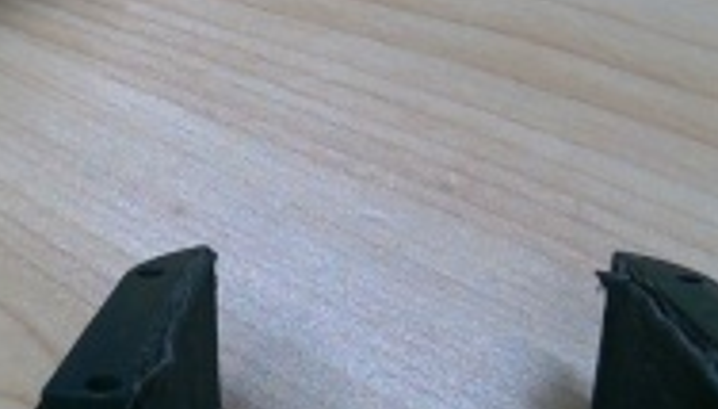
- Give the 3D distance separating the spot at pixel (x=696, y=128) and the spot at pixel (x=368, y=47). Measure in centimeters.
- Estimated: 5.5 cm.
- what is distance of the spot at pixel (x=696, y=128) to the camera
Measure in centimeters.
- Looks like 13.5 cm.
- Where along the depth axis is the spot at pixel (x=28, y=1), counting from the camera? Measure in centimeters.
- The camera is 14.9 cm from the spot at pixel (x=28, y=1).
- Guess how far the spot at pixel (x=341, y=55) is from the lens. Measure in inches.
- Estimated at 5.6 in.
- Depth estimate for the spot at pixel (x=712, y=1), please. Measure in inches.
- Roughly 6.0 in.
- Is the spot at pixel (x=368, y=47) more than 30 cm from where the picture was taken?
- no
